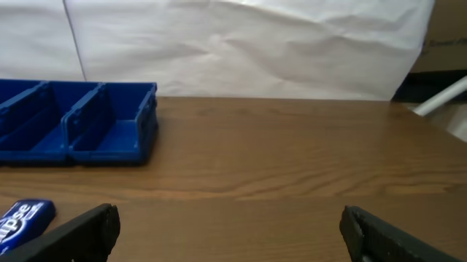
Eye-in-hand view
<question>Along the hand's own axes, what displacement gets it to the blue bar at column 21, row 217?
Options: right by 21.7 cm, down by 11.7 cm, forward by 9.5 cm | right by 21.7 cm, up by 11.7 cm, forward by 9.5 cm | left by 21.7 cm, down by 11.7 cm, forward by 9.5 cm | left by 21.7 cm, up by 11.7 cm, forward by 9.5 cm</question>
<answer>left by 21.7 cm, down by 11.7 cm, forward by 9.5 cm</answer>
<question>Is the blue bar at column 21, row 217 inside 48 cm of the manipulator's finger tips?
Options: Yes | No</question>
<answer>Yes</answer>
